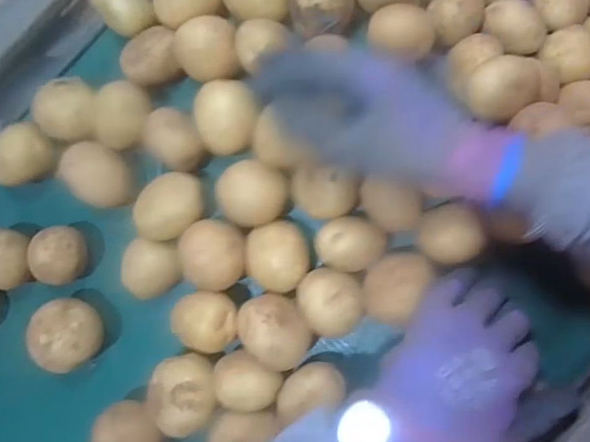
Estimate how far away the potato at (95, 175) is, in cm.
42.1
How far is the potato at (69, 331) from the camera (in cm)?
40.5
